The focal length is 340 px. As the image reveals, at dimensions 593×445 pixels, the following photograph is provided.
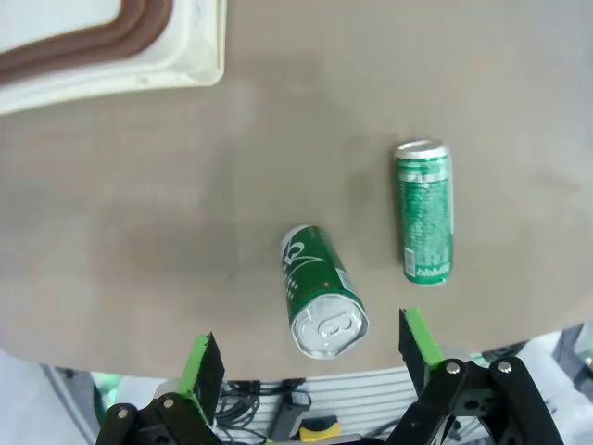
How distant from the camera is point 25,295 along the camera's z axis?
29.4 cm

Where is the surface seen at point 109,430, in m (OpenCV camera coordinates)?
(-0.056, 0.062, 0.080)

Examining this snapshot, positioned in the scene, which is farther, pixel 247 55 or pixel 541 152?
pixel 541 152

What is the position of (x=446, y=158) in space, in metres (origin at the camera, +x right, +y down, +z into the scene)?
(0.144, -0.067, 0.285)

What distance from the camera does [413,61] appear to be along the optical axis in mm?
291

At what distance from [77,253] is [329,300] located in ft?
0.852

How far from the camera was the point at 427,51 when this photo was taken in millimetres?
290

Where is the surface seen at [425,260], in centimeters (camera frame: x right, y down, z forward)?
(13.2, 2.9, 31.1)

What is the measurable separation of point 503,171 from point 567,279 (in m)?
0.306

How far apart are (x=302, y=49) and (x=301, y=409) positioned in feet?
1.794

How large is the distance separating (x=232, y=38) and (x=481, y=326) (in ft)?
1.608

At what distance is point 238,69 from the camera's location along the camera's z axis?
26.8 centimetres

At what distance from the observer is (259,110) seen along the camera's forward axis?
284mm

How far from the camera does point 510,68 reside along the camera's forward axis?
310 mm

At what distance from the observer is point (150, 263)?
12.29 inches

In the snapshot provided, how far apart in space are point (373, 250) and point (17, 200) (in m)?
0.384

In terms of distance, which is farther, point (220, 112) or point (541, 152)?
point (541, 152)

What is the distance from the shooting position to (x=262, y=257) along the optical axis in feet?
1.086

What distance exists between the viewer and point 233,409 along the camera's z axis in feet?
1.703

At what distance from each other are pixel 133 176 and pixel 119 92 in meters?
0.079
